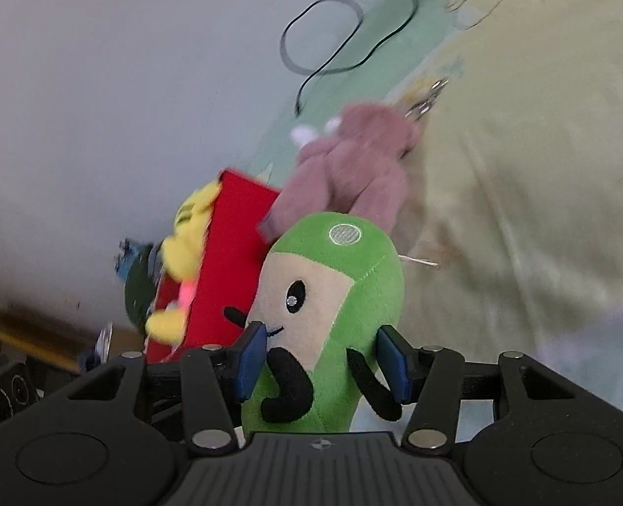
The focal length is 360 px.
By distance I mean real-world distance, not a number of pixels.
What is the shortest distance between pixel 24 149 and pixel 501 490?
47.38 inches

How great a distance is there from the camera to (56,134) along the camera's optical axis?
0.772 meters

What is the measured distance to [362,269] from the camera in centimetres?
13.0

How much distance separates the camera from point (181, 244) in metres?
0.318

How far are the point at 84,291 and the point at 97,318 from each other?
0.373 meters

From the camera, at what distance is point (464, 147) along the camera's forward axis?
0.834ft

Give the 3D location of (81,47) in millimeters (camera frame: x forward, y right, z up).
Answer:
(573, -489, 425)

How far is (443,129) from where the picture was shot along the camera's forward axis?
0.283 metres

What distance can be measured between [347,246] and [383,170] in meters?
0.162

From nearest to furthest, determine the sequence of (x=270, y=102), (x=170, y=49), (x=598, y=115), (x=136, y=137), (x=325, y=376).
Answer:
(x=325, y=376), (x=598, y=115), (x=170, y=49), (x=270, y=102), (x=136, y=137)

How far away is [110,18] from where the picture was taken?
528mm

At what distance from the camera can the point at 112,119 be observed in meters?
0.747

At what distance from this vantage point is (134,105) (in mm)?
720

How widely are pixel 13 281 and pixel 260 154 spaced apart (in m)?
1.760

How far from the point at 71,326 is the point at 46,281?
0.706 meters

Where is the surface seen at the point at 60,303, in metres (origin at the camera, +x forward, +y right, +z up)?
(1.729, -1.429, -0.295)

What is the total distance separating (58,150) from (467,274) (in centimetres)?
104.6

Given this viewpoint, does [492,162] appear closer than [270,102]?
Yes

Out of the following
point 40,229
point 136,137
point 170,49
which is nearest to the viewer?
point 170,49

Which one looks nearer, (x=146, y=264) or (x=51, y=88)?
(x=51, y=88)

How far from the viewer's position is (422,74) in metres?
0.334

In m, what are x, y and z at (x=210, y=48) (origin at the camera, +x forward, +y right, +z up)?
(0.610, -0.197, 0.390)

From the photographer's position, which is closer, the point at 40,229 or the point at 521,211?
the point at 521,211
